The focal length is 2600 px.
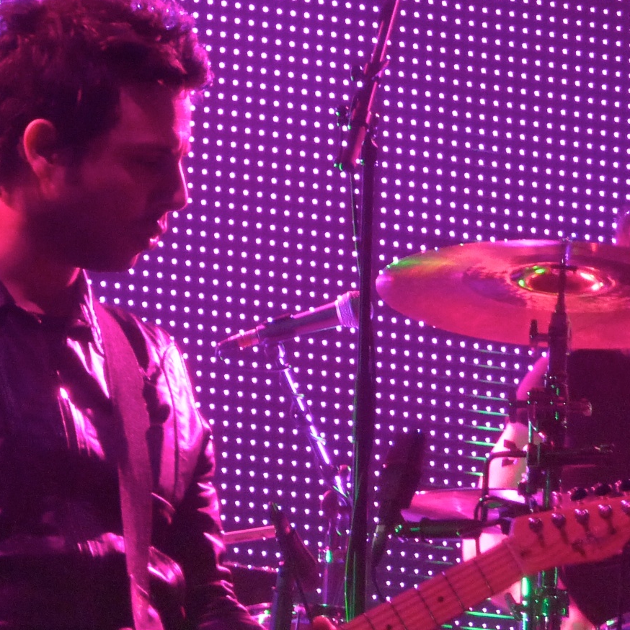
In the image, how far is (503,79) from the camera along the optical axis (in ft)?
40.2

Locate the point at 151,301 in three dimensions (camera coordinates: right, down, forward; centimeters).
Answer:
(-71, -6, 1127)

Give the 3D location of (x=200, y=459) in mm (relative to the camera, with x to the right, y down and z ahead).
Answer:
(-232, 292, 5249)

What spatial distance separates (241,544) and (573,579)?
2.76 meters

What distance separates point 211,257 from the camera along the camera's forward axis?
37.6 ft

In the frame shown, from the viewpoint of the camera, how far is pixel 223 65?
38.0ft

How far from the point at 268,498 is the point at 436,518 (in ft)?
13.8

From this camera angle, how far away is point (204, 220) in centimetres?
1146

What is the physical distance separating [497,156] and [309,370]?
1.45m

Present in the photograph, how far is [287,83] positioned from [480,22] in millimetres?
1075

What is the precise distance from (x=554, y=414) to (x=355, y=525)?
138cm

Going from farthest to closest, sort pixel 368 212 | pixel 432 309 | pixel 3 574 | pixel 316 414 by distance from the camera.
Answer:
pixel 316 414
pixel 432 309
pixel 368 212
pixel 3 574

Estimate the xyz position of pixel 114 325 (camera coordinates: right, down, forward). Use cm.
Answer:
(-40, 2, 515)

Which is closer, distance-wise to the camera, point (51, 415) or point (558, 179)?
point (51, 415)

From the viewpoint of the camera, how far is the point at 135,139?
468 cm

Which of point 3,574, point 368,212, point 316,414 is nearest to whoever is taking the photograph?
point 3,574

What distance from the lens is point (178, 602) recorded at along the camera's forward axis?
4758 mm

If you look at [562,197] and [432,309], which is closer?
[432,309]

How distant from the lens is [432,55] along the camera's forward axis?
1211 cm

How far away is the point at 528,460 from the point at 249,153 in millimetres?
4456

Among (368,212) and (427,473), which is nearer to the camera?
(368,212)

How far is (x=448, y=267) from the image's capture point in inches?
316

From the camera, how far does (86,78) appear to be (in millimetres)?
4673
